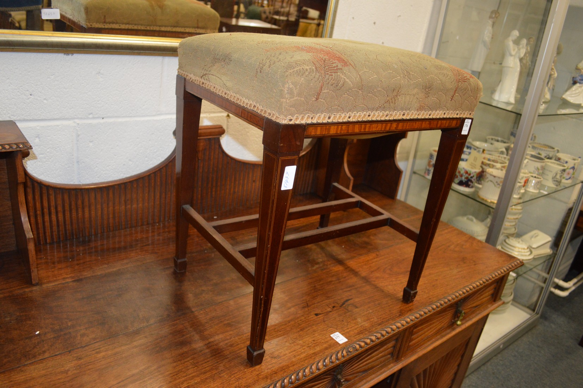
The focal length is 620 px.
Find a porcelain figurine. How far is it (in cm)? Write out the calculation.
Location: (510, 69)
Edges: (504, 102), (517, 31)
Apparent size = √((517 − 504)² + (102 − 31)²) = 72 px
Physical size ≈ 21.1 cm
Depth = focal length × physical size / apparent size = 620 × 21.1 / 72 = 181.7 cm
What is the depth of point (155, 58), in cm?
140.8
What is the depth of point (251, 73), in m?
1.04
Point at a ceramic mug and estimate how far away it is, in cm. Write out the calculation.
Location: (491, 184)
Edges: (486, 200), (497, 168)
Apparent size = √((497 − 486)² + (200 − 168)²) = 34 px
Physical size ≈ 10.0 cm
Depth = focal length × physical size / apparent size = 620 × 10.0 / 34 = 182.4 cm
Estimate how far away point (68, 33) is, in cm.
127.2
